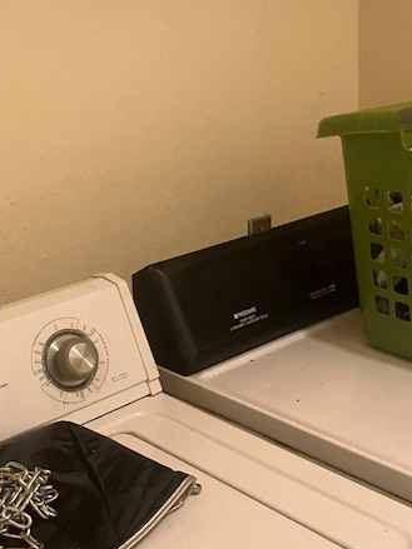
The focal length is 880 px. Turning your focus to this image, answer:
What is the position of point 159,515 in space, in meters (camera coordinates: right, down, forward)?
(-0.04, 0.23, 0.84)

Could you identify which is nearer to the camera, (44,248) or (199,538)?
(199,538)

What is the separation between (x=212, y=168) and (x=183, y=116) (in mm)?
104

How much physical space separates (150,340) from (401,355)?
339 millimetres

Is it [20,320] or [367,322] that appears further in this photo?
[367,322]

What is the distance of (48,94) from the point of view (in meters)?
1.23

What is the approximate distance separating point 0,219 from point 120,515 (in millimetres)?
532

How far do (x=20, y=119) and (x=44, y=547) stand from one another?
0.63 metres

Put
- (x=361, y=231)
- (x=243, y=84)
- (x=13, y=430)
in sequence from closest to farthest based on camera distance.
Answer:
(x=13, y=430)
(x=361, y=231)
(x=243, y=84)

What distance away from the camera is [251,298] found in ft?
3.98

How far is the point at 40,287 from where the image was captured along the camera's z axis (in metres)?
1.29

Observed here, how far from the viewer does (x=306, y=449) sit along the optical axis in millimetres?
1006

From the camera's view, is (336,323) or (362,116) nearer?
(362,116)

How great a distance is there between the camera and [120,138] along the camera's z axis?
133cm

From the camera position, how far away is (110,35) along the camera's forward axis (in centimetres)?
128

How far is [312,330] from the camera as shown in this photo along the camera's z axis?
130 cm

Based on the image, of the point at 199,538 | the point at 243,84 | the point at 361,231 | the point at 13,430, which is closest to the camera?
the point at 199,538

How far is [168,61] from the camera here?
4.46ft

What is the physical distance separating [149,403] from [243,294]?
207 mm

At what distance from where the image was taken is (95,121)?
1.29 meters

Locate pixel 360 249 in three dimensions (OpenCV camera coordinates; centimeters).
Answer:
(21, -3, 121)

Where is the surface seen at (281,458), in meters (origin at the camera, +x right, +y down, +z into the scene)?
(0.08, 0.21, 0.98)

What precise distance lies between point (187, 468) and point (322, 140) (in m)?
0.83
